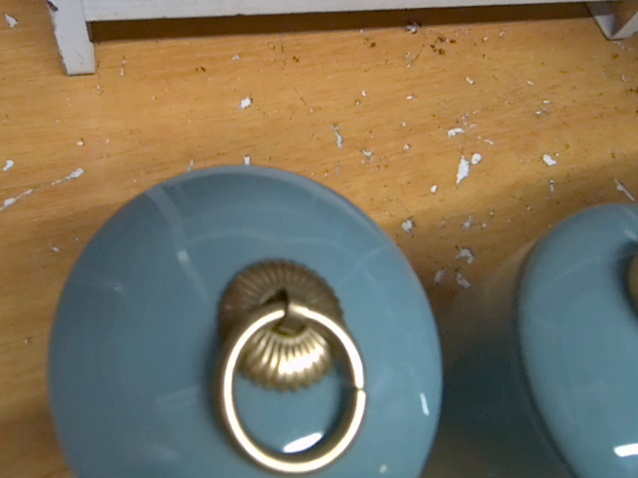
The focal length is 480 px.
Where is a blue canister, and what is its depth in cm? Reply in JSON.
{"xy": [248, 348], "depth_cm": 7.5}
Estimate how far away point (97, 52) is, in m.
0.207
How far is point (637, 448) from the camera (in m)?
0.088
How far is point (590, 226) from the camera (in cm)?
10.9
